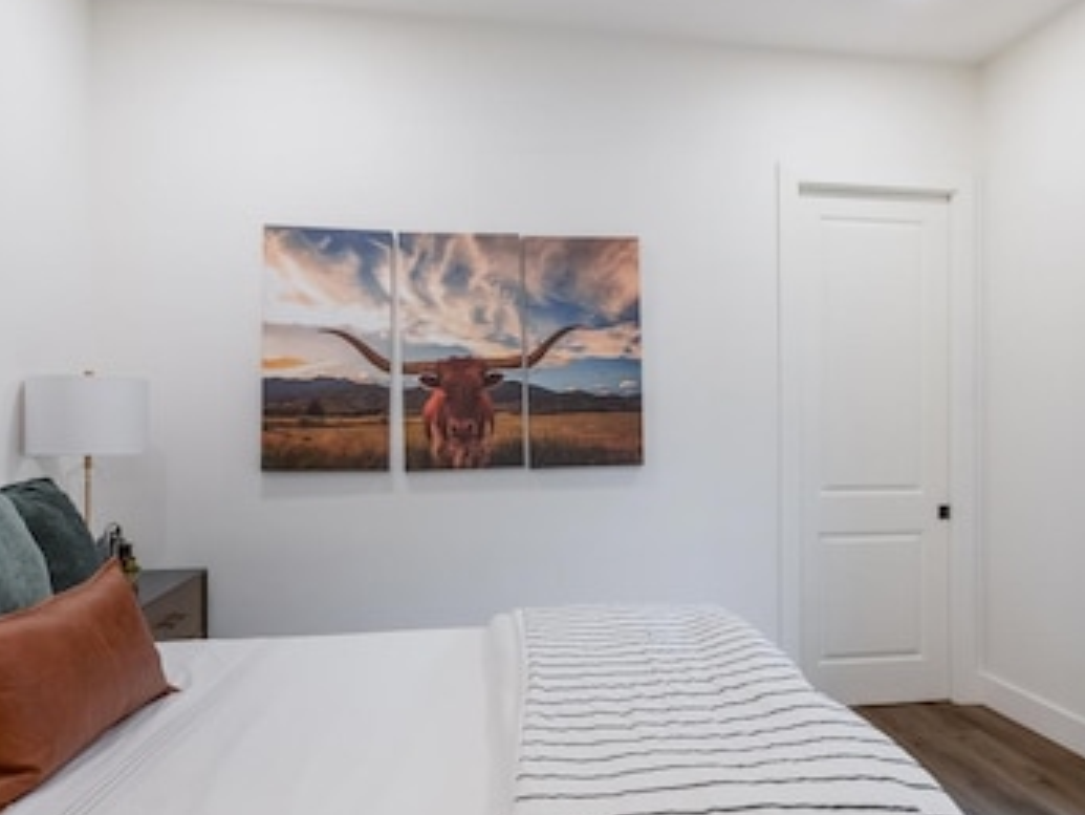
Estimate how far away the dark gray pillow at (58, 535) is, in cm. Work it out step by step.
Edge pixels: (30, 478), (83, 582)
Actual span ≈ 27.8 cm
Apparent span = √((83 - 30)² + (582 - 478)²) = 117 px
Focal length ≈ 860 px
Distance from the camera = focal length × actual span / apparent span = 860 × 27.8 / 117 = 204.3 cm
